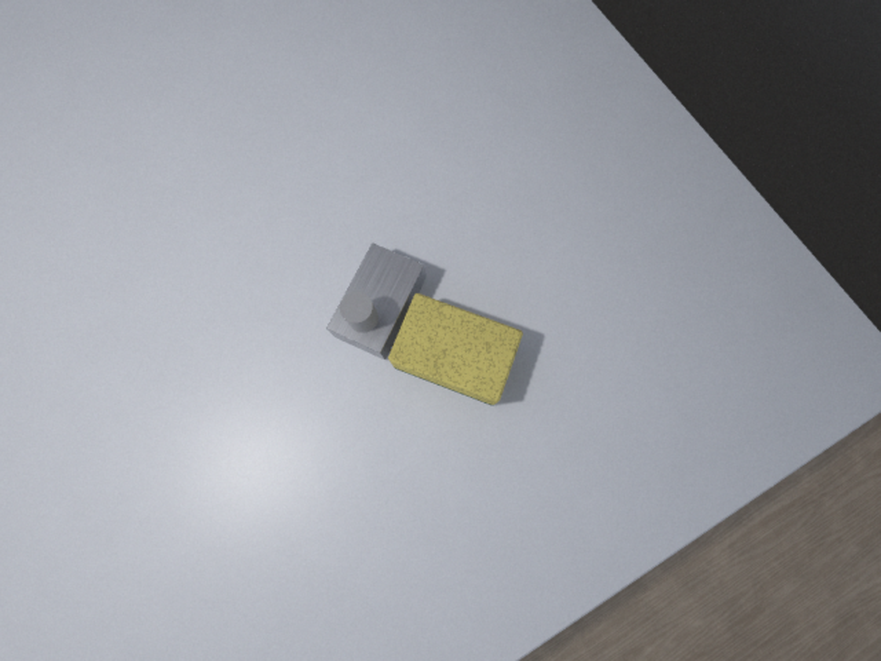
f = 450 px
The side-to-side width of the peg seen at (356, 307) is 2.6 cm.
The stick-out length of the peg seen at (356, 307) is 3.2 cm.
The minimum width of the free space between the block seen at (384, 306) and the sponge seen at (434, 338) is 0.5 cm.
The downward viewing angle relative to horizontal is 75°.
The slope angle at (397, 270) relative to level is 0°.
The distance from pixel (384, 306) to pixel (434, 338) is 5.3 cm.
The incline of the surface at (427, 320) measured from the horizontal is 0°.
